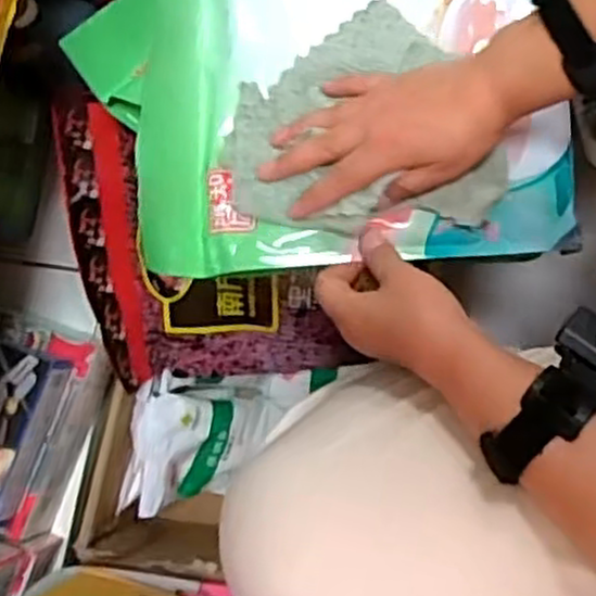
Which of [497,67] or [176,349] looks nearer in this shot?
[497,67]

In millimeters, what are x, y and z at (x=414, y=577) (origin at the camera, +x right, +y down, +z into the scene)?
(65, 144, 444)

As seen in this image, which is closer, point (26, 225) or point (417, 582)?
point (417, 582)

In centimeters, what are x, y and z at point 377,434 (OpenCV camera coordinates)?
(4.9, 7.7, 48.1)

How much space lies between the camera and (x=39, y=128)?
0.804 m

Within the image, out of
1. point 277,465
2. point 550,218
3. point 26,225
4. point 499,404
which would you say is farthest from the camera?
point 26,225

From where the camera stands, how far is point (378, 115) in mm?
503

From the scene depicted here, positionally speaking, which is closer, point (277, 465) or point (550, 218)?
point (277, 465)

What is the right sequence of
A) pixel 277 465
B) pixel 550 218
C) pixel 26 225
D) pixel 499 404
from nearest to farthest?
pixel 499 404
pixel 277 465
pixel 550 218
pixel 26 225

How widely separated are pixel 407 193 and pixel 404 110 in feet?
0.181

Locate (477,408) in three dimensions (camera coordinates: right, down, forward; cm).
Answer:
(10.0, 5.9, 43.9)

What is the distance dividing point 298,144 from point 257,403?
452mm

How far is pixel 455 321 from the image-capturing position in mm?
470

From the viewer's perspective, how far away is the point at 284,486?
474 millimetres

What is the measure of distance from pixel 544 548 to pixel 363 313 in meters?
0.168

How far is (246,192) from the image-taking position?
53.3cm

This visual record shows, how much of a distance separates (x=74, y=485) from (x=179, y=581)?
15.5 cm

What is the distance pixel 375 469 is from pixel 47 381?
0.378m

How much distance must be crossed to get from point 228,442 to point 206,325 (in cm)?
15.8

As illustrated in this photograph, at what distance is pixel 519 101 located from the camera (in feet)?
1.481

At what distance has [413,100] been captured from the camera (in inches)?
19.49

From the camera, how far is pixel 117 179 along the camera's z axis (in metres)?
0.748

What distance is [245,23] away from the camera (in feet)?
1.806
